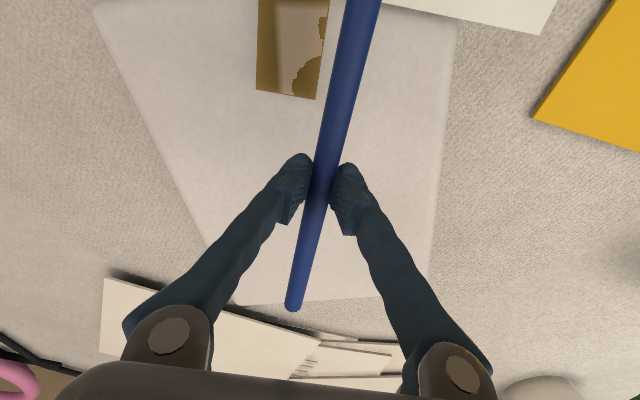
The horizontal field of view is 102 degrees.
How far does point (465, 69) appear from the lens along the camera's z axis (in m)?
0.361

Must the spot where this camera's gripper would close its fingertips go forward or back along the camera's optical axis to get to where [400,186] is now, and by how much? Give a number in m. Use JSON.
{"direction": "forward", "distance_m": 0.126}

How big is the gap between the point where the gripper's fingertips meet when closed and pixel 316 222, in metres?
0.029

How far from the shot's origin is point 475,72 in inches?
14.27

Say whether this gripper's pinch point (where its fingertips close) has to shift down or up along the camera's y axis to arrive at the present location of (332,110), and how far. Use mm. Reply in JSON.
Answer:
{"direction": "up", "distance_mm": 34}

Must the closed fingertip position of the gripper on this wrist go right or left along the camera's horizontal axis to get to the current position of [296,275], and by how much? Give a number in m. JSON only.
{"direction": "left", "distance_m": 0.019}

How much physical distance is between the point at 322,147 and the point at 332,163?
11 mm

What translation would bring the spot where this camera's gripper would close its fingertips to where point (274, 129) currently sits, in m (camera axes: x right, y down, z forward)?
(-0.048, -0.059, 0.093)

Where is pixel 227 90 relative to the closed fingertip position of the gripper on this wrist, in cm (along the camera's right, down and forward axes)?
(-8.9, -9.1, 7.4)

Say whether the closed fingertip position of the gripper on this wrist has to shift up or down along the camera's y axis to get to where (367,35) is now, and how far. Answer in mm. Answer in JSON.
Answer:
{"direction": "up", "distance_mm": 63}

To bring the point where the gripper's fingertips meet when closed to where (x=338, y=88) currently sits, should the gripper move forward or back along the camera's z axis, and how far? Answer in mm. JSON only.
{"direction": "back", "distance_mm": 43}

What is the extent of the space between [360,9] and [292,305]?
0.210 m

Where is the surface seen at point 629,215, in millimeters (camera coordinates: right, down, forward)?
(574, 29, 485)

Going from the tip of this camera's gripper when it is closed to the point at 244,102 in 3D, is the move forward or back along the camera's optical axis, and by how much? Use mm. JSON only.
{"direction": "forward", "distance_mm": 79}

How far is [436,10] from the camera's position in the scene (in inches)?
8.11

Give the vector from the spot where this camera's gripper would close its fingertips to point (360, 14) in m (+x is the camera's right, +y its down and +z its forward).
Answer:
(0.017, -0.069, -0.060)

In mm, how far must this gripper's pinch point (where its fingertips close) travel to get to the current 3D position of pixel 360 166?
124

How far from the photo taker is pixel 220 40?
0.747ft

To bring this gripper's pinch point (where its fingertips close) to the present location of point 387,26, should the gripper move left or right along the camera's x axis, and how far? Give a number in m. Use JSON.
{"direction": "right", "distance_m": 0.056}
